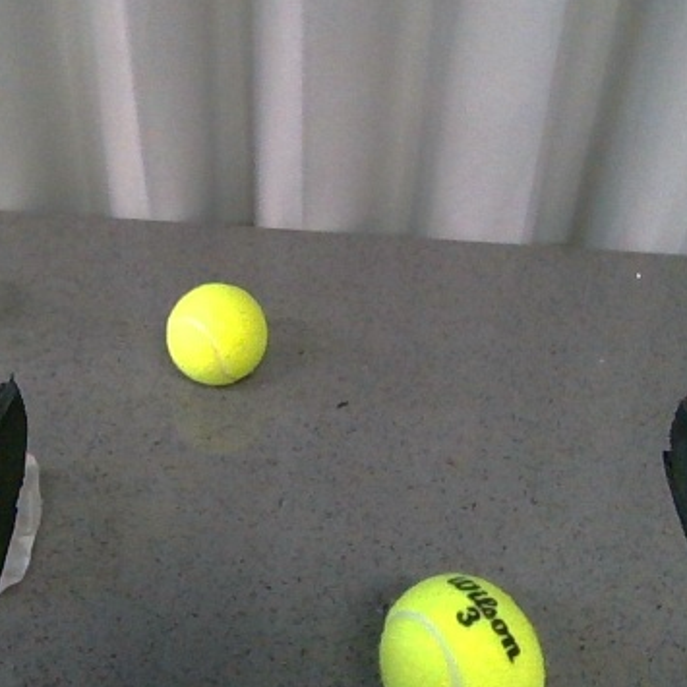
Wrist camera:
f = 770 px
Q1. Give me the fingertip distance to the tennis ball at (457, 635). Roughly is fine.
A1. 0.25 m.

